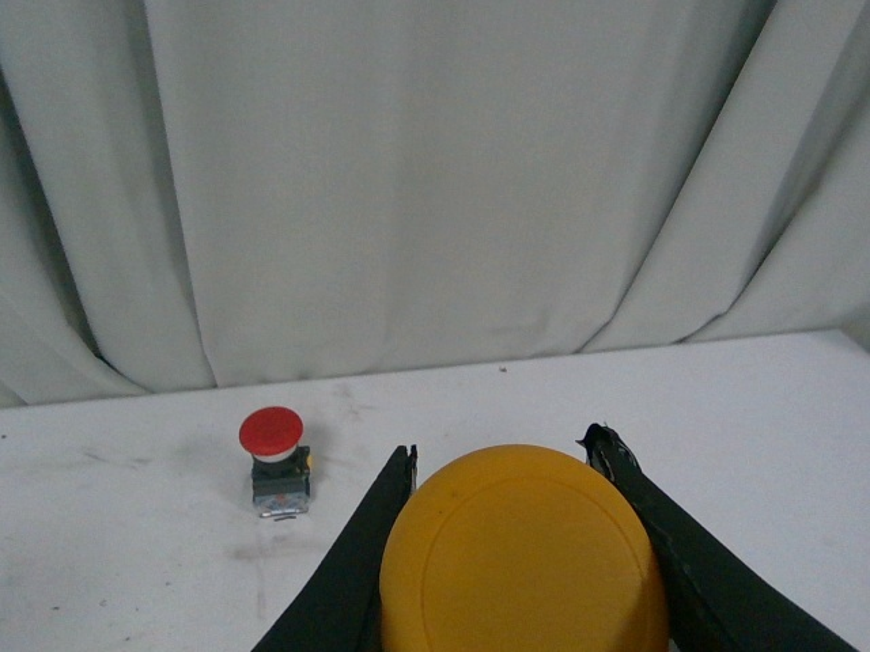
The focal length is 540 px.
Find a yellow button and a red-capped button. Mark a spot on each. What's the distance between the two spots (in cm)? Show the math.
Yellow button: at (518, 550), depth ≈ 6.8 cm
Red-capped button: at (269, 433), depth ≈ 32.7 cm
Offset in the image plane ≈ 11.6 cm
Depth offset = 32.7 - 6.8 = 25.9 cm
Straight-line distance = √(offset in the image plane² + depth offset²) = √(11.6² + 25.9²) = 28.4 cm
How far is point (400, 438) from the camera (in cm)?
42.5
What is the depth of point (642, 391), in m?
0.486
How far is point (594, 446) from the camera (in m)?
0.095
